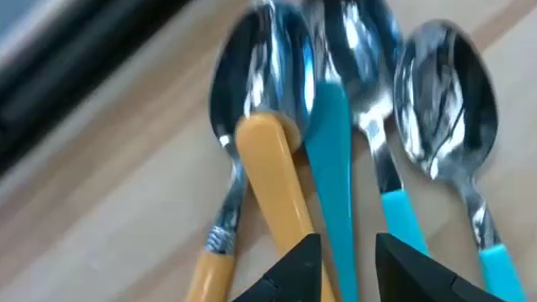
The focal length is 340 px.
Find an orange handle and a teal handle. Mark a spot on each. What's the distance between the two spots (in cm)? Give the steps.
Orange handle: pixel (210, 282), depth ≈ 13.7 cm
Teal handle: pixel (502, 283), depth ≈ 12.5 cm
Difference across the image ≈ 11.1 cm
Depth difference = 13.7 - 12.5 = 1.2 cm
Distance = √(difference across the image² + depth difference²) = √(11.1² + 1.2²) = 11.2 cm
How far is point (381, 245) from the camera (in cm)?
9.8
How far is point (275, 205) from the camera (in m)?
0.13
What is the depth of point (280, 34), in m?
0.12
